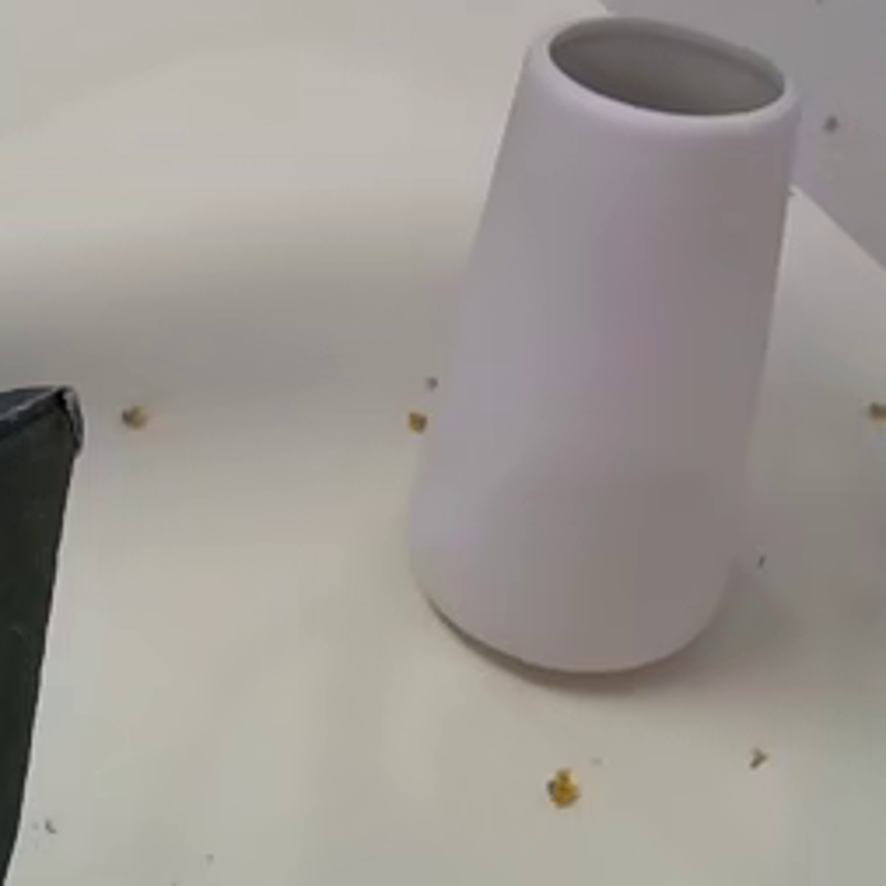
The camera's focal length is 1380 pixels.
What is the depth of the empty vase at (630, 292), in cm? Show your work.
True size ≈ 14.7 cm
Edge pixels: (544, 666), (691, 28)
Size in the image = √((691 − 544)² + (666 − 28)²) = 655 px
Distance from the camera = focal length × true size ÷ size in the image = 1380 × 14.7 ÷ 655 = 31.0 cm
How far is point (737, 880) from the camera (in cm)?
29.0
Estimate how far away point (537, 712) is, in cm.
32.3
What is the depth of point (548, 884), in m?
0.285
